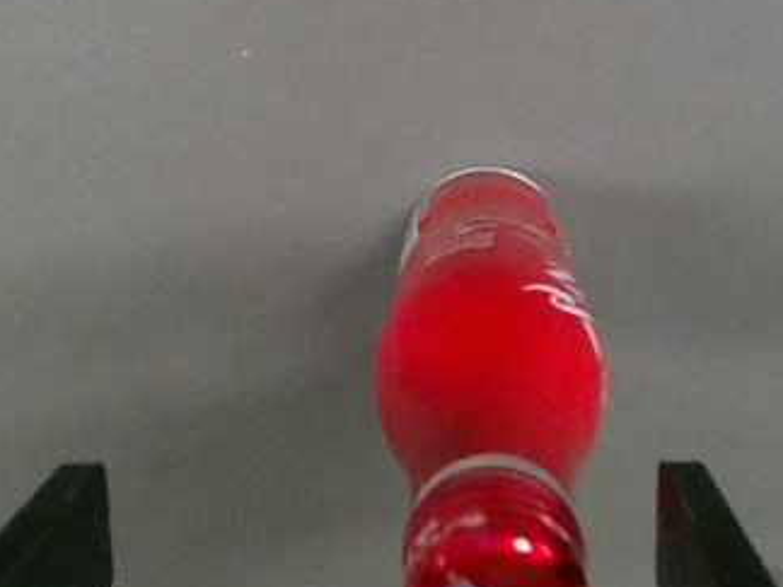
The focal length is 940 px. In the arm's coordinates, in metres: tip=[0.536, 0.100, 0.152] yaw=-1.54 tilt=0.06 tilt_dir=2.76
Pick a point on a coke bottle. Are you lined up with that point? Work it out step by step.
Coke bottle: pixel (486, 346)
Going straight down, the gripper lands at: (382, 423)
Error right in the image ≈ 0.020 m
Error up in the image ≈ 0.015 m
Image right, in the arm's axes = (cos(yaw), sin(yaw)) = (cos(-1.54), sin(-1.54)) = (0.031, -1.000)
Image up, in the arm's axes = (-sin(yaw), cos(yaw)) = (1.000, 0.031)
Move = error right * image right + error up * image up = 0.020 * (0.031, -1.000) + 0.015 * (1.000, 0.031) = (0.016, -0.020) m
New position = tip + move = (0.536, 0.100) + (0.016, -0.020) = (0.552, 0.080) m
Length of the move = sqrt(0.016^2 + (-0.020)^2) = 0.026 m
Lined up (within 0.02 m)? 0.026 >= 0.02, so no
